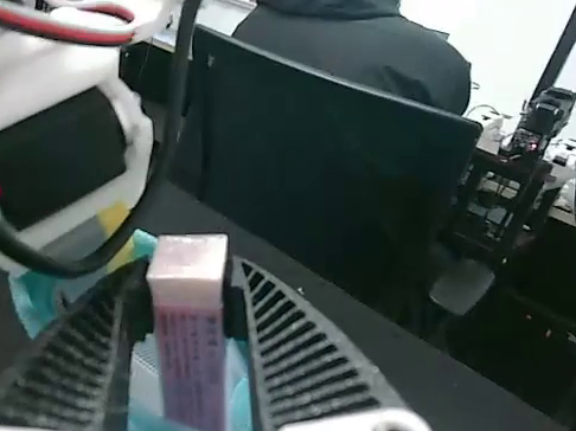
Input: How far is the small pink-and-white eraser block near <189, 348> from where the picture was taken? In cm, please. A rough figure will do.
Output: 13cm or so.
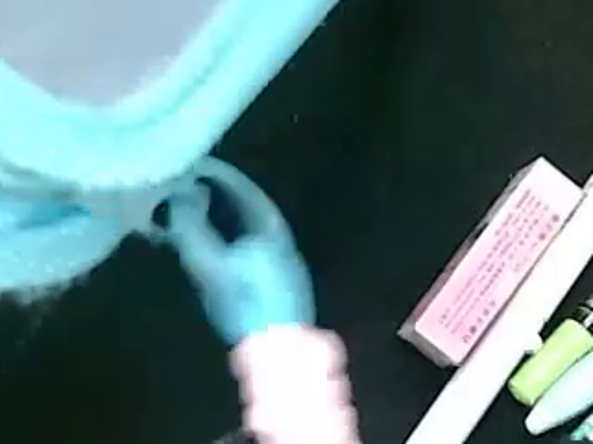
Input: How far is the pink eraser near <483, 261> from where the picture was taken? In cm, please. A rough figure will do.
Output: 23cm or so.
